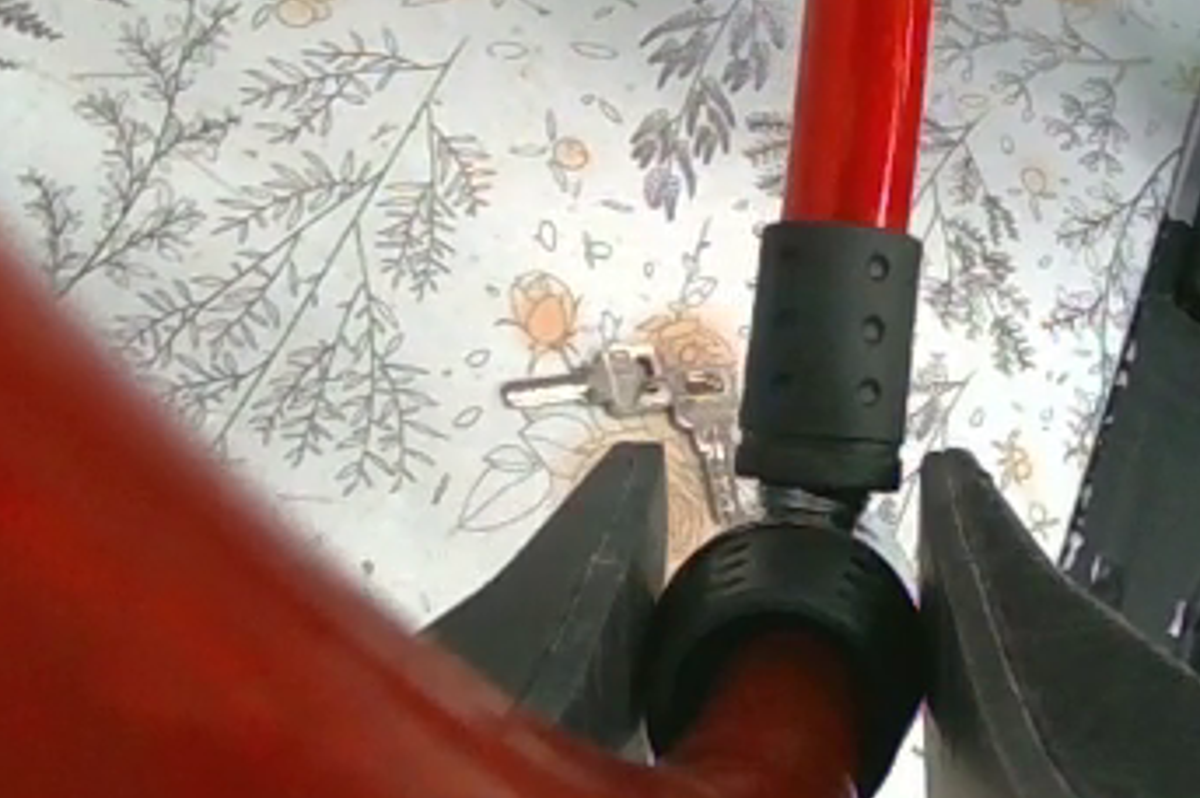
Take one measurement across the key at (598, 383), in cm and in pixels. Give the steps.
Actual span ≈ 3.8 cm
Opposite edges: (509, 383), (662, 383)
Span in pixels = 662 - 509 = 153 px
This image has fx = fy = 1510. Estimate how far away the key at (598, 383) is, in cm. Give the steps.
Distance from the camera = focal length · actual span / span in pixels = 1510 · 3.8 / 153 = 37.5 cm
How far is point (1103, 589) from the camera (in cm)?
40.8
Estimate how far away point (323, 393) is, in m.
0.34
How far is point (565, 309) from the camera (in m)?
0.38
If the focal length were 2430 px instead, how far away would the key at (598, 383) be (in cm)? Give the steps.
Distance from the camera = focal length · actual span / span in pixels = 2430 · 3.8 / 153 = 60.4 cm
